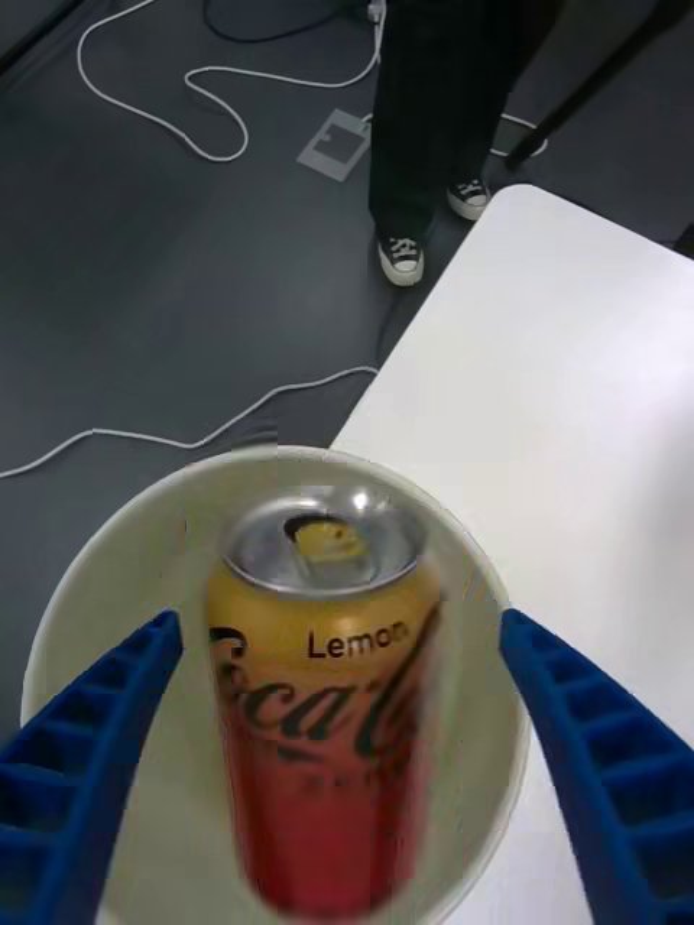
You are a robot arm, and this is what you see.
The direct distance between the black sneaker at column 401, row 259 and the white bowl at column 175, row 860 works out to 56.5 inches.
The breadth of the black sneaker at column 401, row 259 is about 4.3 inches.
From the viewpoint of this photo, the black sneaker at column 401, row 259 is 57.9 inches away.
